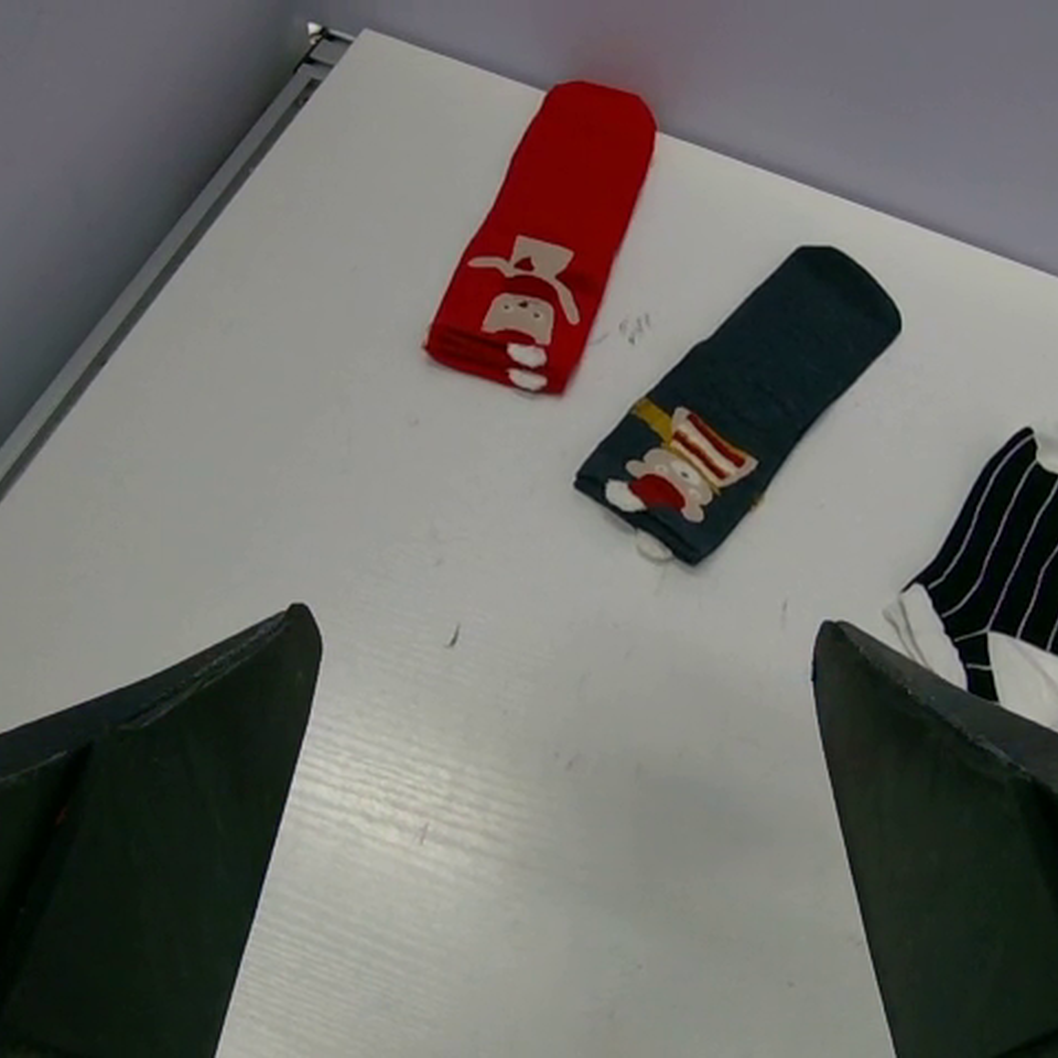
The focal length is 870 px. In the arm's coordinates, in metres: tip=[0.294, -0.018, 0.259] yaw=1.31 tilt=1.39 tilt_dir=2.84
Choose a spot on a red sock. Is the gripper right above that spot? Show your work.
Red sock: pixel (521, 303)
Where the gripper would land: (473, 854)
Error right in the picture ≈ 0.002 m
Error up in the picture ≈ 0.290 m
Picture right, in the arm's axes = (cos(yaw), sin(yaw)) = (cos(1.31), sin(1.31)) = (0.258, 0.966)
Picture up, in the arm's axes = (-sin(yaw), cos(yaw)) = (-0.966, 0.258)
Move = error right × picture right + error up × picture up = 0.002 × (0.258, 0.966) + 0.290 × (-0.966, 0.258) = (-0.280, 0.077) m
New position = tip + move = (0.294, -0.018) + (-0.280, 0.077) = (0.014, 0.059) m
Distance to move = √((-0.280)² + 0.077²) = 0.290 m
Lined up (within 0.02 m)? 0.290 ≥ 0.02, so no
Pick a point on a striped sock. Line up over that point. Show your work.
Striped sock: pixel (986, 616)
Where the gripper would land: (473, 854)
Error right in the picture ≈ 0.254 m
Error up in the picture ≈ 0.124 m
Picture right, in the arm's axes = (cos(yaw), sin(yaw)) = (cos(1.31), sin(1.31)) = (0.258, 0.966)
Picture up, in the arm's axes = (-sin(yaw), cos(yaw)) = (-0.966, 0.258)
Move = error right × picture right + error up × picture up = 0.254 × (0.258, 0.966) + 0.124 × (-0.966, 0.258) = (-0.054, 0.277) m
New position = tip + move = (0.294, -0.018) + (-0.054, 0.277) = (0.240, 0.259) m
Distance to move = √((-0.054)² + 0.277²) = 0.282 m
Lined up already (within 0.02 m)? 0.282 ≥ 0.02, so no
